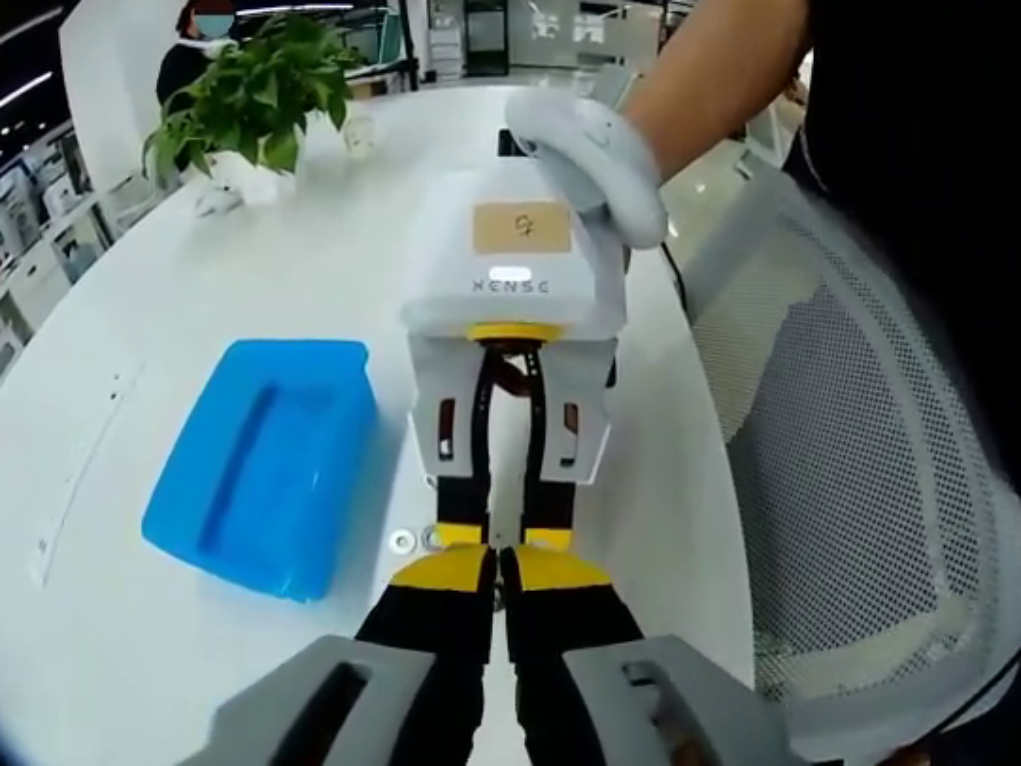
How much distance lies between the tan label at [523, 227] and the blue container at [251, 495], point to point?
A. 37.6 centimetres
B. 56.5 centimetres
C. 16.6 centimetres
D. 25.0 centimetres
D.

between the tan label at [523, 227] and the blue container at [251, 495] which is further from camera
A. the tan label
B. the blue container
B.

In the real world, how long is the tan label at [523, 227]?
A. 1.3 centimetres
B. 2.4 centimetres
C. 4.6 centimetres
B.

